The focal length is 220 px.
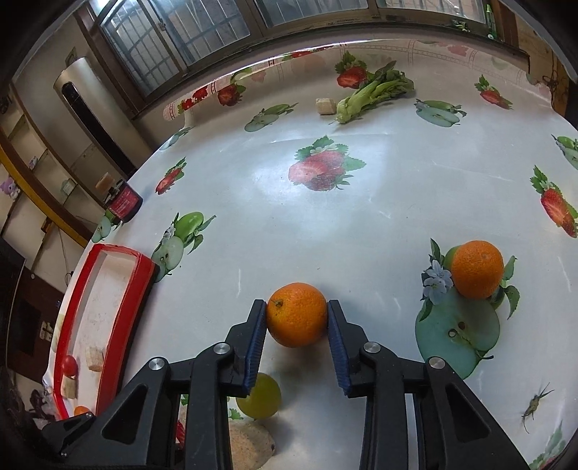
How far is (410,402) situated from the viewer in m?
0.09

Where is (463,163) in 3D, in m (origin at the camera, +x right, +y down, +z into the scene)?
(0.162, -0.081, 0.156)

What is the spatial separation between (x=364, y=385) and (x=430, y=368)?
0.086 ft

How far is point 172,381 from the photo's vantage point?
0.203 feet

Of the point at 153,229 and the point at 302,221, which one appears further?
the point at 153,229

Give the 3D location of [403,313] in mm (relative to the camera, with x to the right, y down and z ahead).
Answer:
(65, 38, 117)

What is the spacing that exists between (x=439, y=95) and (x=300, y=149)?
0.846 feet

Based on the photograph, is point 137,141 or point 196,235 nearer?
point 196,235

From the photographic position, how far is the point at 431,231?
0.14m

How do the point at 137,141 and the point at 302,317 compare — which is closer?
the point at 302,317

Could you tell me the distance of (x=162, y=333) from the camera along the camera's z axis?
0.532 ft

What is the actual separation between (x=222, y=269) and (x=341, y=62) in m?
0.40

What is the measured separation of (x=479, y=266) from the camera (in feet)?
0.29

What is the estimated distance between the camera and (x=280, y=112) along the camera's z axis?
31.9 centimetres

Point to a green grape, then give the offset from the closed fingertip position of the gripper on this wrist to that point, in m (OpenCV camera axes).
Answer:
(260, 396), offset (-0.019, 0.039, -0.033)

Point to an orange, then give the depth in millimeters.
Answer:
(296, 312), 107 millimeters

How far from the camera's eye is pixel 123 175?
1.46 m

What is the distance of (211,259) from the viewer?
0.616ft

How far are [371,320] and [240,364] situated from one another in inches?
3.19
